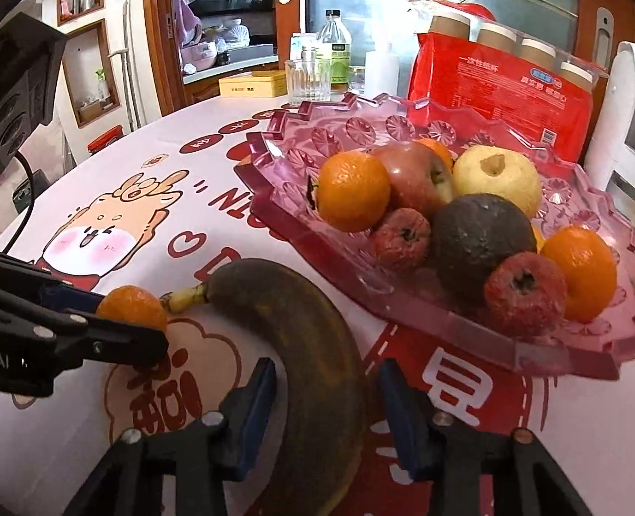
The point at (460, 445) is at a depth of 57 mm.
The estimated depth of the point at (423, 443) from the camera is 63 mm.
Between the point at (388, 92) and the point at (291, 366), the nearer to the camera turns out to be the point at (291, 366).
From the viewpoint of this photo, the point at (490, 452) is 55 mm away.
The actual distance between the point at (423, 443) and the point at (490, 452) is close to 22 mm.
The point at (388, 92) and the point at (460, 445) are 533 mm apart.
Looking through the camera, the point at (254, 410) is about 82 mm away.
